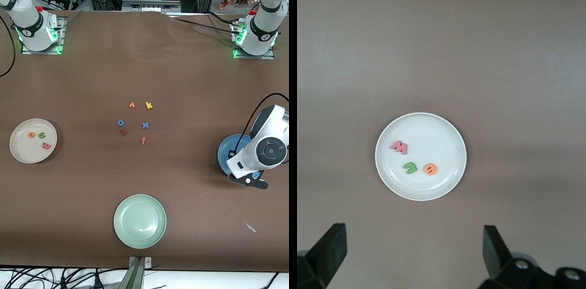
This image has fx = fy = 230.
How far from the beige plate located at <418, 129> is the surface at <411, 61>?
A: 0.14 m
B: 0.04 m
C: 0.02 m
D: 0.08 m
A
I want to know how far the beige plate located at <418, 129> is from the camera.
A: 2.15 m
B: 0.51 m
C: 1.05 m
B
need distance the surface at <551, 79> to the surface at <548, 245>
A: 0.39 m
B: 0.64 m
A
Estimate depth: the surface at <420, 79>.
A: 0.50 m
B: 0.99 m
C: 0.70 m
A
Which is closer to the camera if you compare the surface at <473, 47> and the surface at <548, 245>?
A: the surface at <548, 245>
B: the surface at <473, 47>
B
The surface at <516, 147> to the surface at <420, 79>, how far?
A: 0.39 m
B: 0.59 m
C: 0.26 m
C
